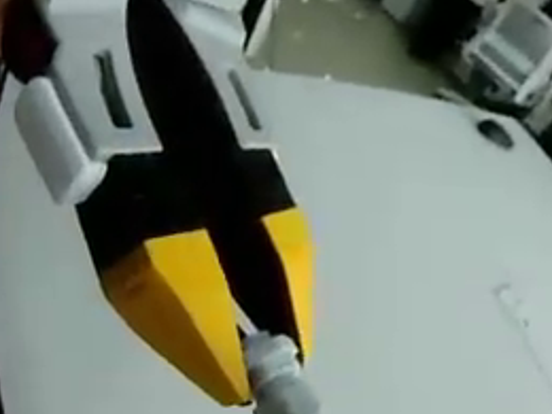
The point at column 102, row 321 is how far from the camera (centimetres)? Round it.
33 centimetres
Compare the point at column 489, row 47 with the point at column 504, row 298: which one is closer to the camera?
the point at column 504, row 298
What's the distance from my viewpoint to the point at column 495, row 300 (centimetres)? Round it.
54 centimetres
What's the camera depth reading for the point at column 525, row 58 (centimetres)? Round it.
230 centimetres
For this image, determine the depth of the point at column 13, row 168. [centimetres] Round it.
40 centimetres
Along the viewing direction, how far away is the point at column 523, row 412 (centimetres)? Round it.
42 centimetres
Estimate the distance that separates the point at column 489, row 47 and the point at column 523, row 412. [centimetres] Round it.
259 centimetres
